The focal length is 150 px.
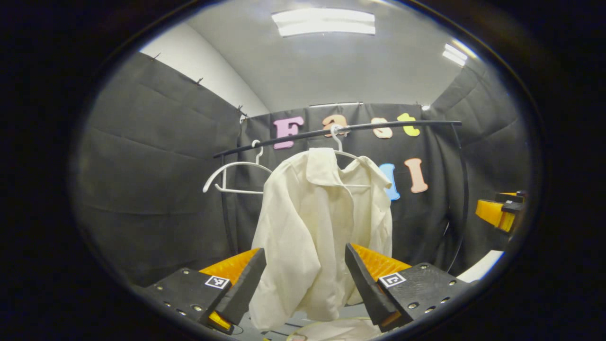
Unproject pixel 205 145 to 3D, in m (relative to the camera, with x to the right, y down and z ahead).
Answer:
(-0.706, -0.228, 0.930)

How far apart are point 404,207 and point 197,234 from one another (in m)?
1.432

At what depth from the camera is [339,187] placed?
35.7cm

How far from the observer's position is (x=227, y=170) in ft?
3.658

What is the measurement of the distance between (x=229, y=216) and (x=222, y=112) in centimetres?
101.8

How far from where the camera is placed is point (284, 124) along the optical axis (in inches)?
52.20

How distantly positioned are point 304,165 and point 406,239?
44.71 inches

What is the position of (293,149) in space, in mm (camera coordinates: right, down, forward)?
(-68, -221, 1257)

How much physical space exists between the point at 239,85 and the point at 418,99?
3.038 m

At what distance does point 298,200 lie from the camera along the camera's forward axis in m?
0.330

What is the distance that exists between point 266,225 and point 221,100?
4.673 feet

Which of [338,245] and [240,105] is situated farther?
[240,105]

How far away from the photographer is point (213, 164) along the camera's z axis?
99.2 cm

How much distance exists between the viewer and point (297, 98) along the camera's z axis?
250.1cm

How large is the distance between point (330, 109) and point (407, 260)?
1674 mm

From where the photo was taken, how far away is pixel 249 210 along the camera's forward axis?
3.449 feet

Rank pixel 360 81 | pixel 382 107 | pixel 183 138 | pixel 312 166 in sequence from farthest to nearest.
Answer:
pixel 360 81 > pixel 382 107 > pixel 183 138 > pixel 312 166

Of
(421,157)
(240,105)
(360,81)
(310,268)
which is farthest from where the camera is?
(360,81)

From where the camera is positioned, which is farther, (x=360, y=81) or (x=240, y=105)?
(x=360, y=81)

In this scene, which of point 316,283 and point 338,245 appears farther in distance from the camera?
point 338,245

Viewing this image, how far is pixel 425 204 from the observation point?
2.853ft

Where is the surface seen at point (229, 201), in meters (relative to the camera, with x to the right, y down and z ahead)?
(-0.542, 0.247, 1.031)

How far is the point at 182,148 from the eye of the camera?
73.2cm
